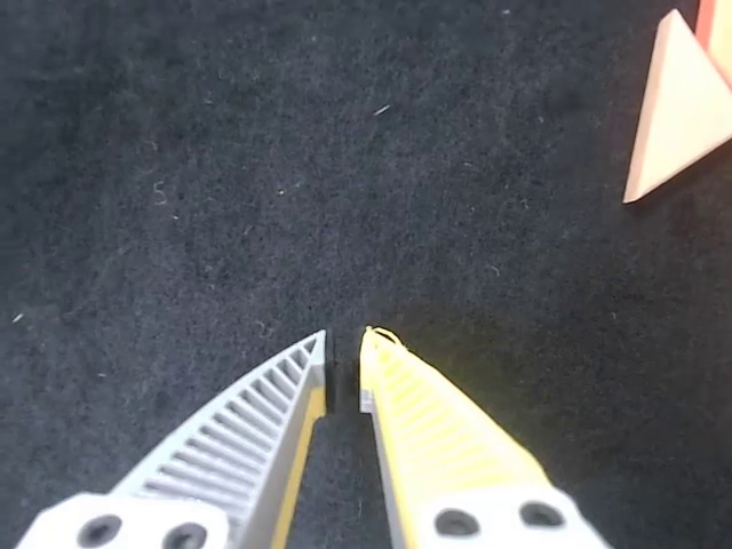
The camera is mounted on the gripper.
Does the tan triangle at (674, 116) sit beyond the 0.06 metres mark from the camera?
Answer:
yes
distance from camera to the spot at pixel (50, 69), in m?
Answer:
0.141 metres
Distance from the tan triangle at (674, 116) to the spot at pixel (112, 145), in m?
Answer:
0.144 metres
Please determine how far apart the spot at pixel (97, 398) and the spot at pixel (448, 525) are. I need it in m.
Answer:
0.104 metres
